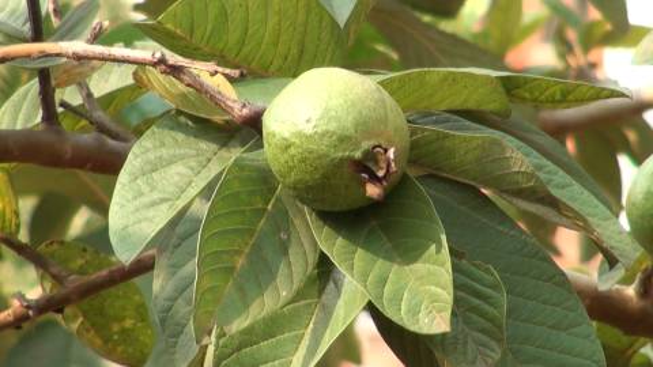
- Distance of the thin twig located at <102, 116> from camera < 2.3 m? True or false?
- true
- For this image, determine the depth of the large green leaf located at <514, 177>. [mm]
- 861 mm
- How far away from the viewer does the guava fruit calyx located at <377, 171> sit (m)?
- 0.791 m
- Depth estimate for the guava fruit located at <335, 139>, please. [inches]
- 31.4 in
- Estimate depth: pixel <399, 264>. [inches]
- 32.0 in
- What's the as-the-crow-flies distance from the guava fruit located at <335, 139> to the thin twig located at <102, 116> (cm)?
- 29.7 cm
